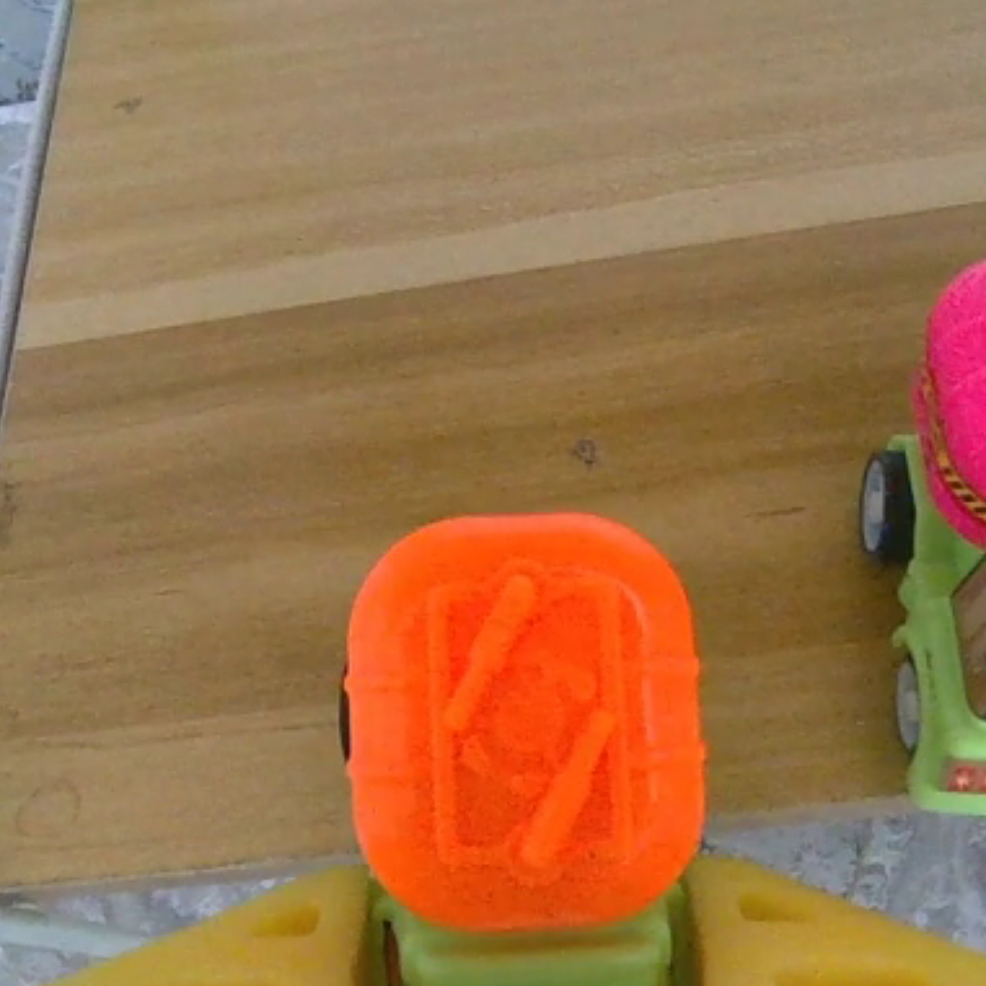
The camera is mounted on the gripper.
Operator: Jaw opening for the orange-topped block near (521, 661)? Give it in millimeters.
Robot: Roughly 26 mm
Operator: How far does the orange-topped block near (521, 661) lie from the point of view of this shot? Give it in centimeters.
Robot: Roughly 7.4 cm
